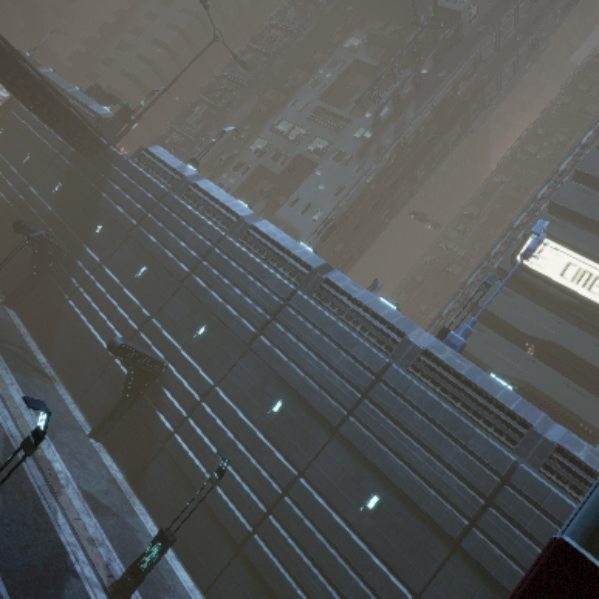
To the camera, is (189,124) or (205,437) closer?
(205,437)

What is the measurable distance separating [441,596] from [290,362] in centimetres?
1051

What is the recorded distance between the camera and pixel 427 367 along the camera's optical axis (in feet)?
69.2

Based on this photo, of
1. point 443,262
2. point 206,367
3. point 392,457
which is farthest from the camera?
point 443,262

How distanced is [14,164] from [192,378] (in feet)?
86.9

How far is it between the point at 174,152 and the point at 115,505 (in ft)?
130

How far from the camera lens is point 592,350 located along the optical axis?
1140 inches

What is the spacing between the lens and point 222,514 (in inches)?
834

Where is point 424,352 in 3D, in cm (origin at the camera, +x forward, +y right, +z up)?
(2128, 539, -221)

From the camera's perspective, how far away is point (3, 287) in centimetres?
3295

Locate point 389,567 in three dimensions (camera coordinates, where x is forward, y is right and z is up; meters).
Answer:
(18.54, 3.30, -9.72)

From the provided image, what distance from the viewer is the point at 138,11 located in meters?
70.0

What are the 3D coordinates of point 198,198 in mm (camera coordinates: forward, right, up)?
(29950, -6092, 6176)

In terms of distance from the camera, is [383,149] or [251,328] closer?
[251,328]

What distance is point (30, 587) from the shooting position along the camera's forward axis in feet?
47.1

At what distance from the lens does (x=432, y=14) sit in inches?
1769

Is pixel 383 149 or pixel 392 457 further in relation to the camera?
pixel 383 149

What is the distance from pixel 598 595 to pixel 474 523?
13.4 metres

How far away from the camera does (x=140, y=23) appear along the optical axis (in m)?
68.4

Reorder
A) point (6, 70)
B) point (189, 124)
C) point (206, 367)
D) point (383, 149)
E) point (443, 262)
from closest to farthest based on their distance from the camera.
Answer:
point (206, 367)
point (6, 70)
point (383, 149)
point (189, 124)
point (443, 262)

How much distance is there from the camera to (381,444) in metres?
19.9

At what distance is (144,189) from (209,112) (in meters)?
28.1

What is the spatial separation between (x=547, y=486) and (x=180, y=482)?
49.2 feet
